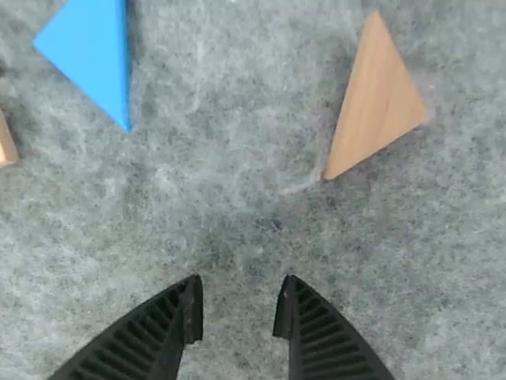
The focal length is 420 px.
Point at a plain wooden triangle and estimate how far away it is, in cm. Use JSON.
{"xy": [377, 93], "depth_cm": 12.2}
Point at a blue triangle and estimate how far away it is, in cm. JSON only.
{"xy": [92, 51], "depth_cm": 11.7}
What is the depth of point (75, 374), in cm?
8.7
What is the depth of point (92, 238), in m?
0.131
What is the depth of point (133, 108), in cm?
12.6
